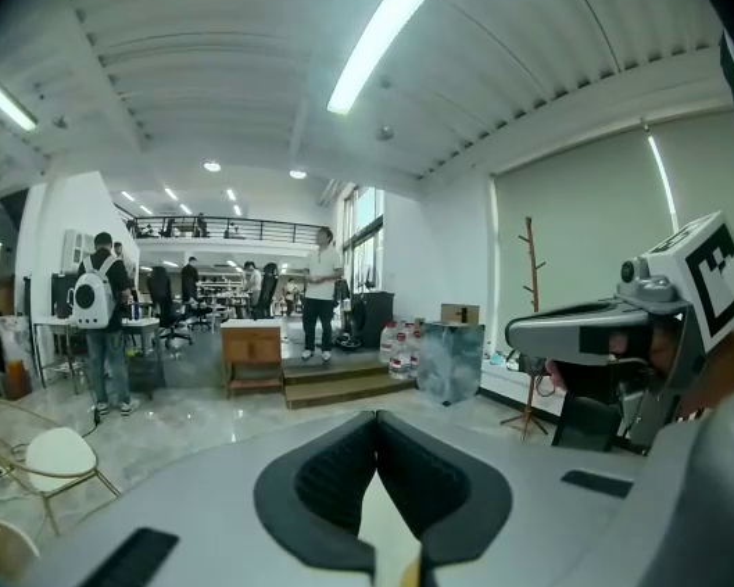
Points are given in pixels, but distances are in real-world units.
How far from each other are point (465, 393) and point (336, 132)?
10.551 feet

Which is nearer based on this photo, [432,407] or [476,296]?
[432,407]

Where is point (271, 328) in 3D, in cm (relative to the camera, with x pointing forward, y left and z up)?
(203.6, 98.5, -34.9)

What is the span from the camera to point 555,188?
57.35 inches

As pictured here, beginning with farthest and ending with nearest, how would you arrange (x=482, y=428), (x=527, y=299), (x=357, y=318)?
(x=357, y=318)
(x=527, y=299)
(x=482, y=428)

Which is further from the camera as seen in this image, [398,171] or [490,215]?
[398,171]

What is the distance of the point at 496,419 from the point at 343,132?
10.878 ft

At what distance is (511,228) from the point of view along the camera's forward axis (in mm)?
1966

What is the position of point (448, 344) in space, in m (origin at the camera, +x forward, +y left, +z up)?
(1.916, -0.796, -0.495)

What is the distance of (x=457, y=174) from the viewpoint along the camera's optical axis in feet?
8.028

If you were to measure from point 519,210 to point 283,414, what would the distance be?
313.7 cm

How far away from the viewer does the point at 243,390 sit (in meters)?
2.134

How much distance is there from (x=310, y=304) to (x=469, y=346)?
1.994 meters

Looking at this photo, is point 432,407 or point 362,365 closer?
point 432,407

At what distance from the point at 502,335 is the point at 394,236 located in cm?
264.4

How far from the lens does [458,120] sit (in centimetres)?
177.5

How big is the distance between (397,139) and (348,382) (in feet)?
9.585

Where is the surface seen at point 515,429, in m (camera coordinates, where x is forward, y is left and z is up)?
(1.284, -1.205, -1.093)

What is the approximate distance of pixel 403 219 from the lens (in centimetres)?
367.3

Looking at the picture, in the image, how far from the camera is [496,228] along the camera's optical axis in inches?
84.64

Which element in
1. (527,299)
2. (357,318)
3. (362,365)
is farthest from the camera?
(357,318)

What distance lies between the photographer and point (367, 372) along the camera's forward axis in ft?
8.100

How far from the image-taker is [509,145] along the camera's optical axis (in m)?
1.721
